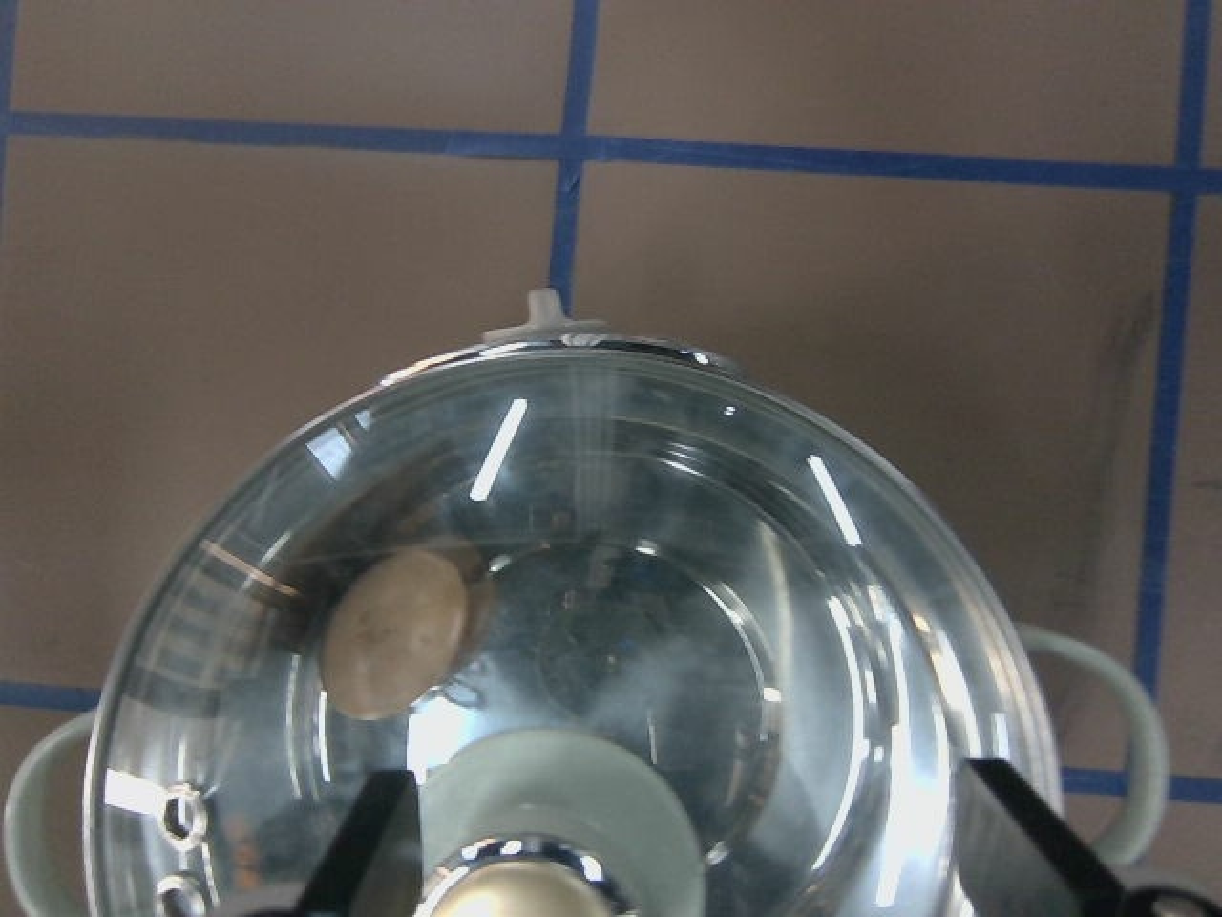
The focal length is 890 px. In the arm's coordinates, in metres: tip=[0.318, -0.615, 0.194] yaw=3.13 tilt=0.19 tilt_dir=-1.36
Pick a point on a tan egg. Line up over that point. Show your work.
Tan egg: pixel (392, 640)
Spot straight below the gripper: (670, 655)
Offset right in the picture: about -0.086 m
Offset up in the picture: about 0.011 m
Picture right, in the arm's axes = (cos(yaw), sin(yaw)) = (cos(3.13), sin(3.13)) = (-1.000, 0.012)
Picture up, in the arm's axes = (-sin(yaw), cos(yaw)) = (-0.012, -1.000)
Move = offset right * picture right + offset up * picture up = -0.086 * (-1.000, 0.012) + 0.011 * (-0.012, -1.000) = (0.086, -0.012) m
Goal = tip + move = (0.318, -0.615) + (0.086, -0.012) = (0.404, -0.627) m
Length of the move = sqrt(0.086^2 + (-0.012)^2) = 0.087 m
Lined up to begin with (within 0.02 m)? 0.087 >= 0.02, so no
